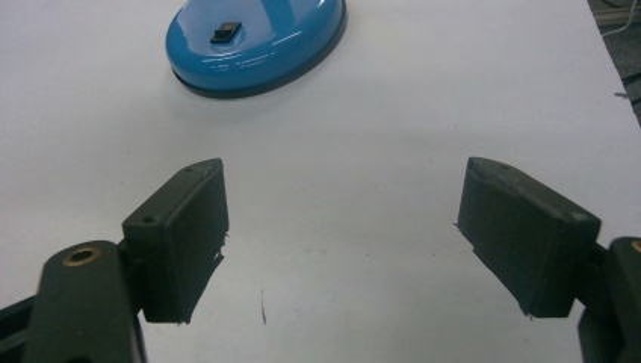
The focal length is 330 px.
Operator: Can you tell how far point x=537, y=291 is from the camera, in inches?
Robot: 2.9
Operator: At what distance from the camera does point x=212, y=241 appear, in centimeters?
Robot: 8.8
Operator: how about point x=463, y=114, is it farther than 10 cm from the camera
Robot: Yes
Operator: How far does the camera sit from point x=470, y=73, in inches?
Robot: 7.5
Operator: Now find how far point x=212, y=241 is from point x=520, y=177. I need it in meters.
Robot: 0.083
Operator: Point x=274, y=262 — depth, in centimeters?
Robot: 15.3
